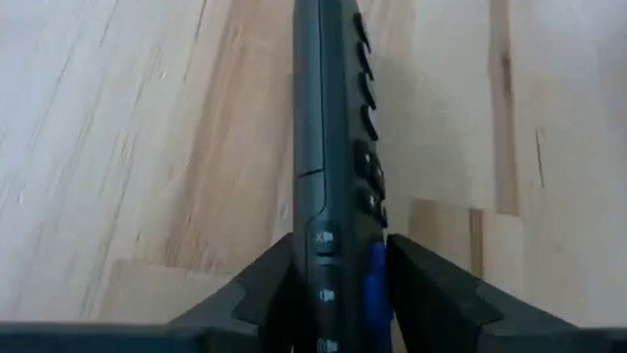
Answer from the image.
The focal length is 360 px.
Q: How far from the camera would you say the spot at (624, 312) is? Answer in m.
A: Close to 0.120 m.
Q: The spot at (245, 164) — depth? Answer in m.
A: Maybe 0.112 m.
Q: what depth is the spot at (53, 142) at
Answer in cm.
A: About 10.3 cm from the camera.
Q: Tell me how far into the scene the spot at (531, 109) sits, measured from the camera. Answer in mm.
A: 139 mm from the camera.
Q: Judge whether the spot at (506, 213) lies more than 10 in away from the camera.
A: No.
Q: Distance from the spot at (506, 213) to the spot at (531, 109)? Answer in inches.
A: Just about 1.8 in.
